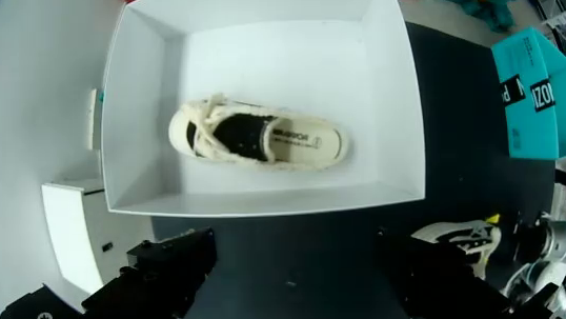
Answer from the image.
Interpolating halfway from the shoe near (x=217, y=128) toward the white shoebox, is the new point to the right or left of where you started?
Right.
Would sliding the shoe a little rightward in the image bring it nearer to the white shoebox?
Yes.
Pulling a blind down over this picture from the top, which disappears first: the shoe or the white shoebox?
The white shoebox.
